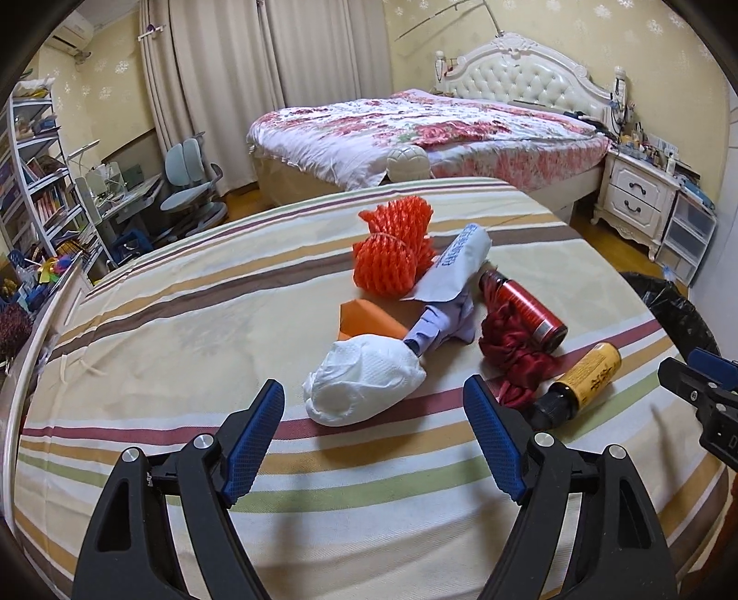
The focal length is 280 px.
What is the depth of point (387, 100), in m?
1.84
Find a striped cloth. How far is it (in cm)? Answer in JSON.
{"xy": [390, 505], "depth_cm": 10.7}
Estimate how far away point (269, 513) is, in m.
0.10
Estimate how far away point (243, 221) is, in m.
0.35
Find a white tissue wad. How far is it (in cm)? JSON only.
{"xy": [365, 374], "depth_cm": 11.4}
